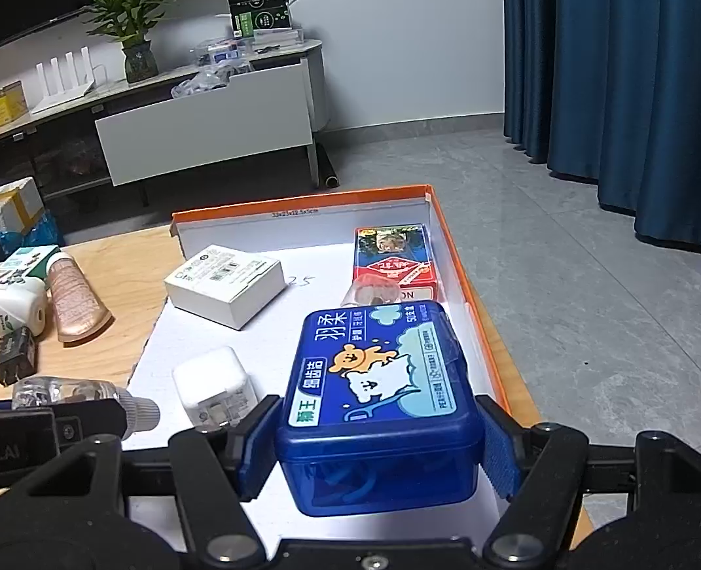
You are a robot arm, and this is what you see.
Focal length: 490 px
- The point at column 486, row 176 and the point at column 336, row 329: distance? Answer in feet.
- about 5ft
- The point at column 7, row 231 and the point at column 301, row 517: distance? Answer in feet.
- about 4ft
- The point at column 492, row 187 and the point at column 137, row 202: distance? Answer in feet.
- about 4ft
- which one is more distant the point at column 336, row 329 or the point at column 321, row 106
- the point at column 321, row 106
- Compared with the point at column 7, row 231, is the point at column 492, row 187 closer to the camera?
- no
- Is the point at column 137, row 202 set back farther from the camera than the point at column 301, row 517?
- yes
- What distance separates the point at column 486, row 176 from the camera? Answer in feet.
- about 5ft
